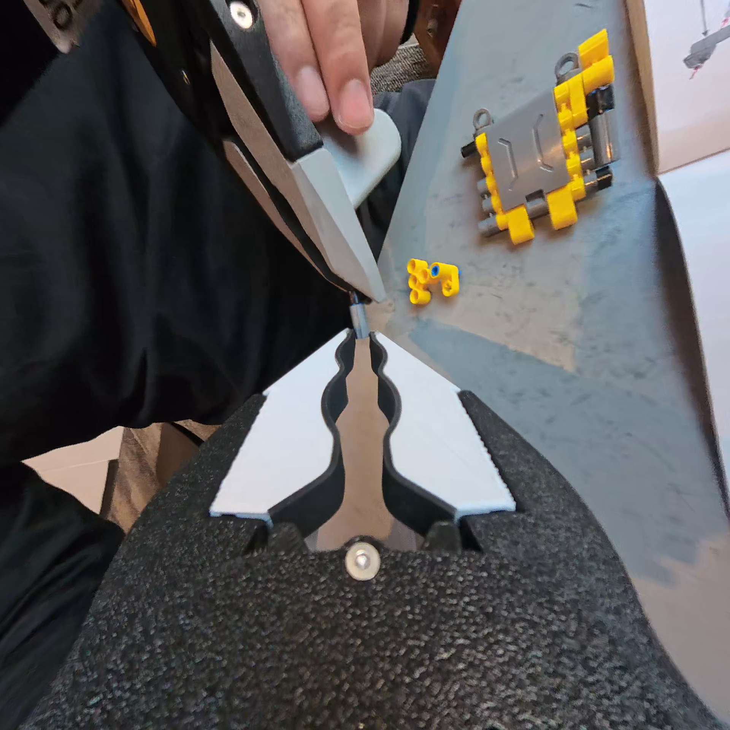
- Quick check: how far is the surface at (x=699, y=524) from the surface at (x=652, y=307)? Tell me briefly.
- approx 78 millimetres
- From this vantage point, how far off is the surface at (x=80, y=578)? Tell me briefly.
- 204 millimetres.
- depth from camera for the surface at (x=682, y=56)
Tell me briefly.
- Around 99 millimetres.
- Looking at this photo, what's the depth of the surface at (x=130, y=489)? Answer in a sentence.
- The camera is 2101 millimetres from the surface at (x=130, y=489).
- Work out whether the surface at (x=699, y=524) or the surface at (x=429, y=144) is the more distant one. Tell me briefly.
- The surface at (x=429, y=144), by depth.
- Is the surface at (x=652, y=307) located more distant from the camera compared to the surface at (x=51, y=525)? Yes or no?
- no
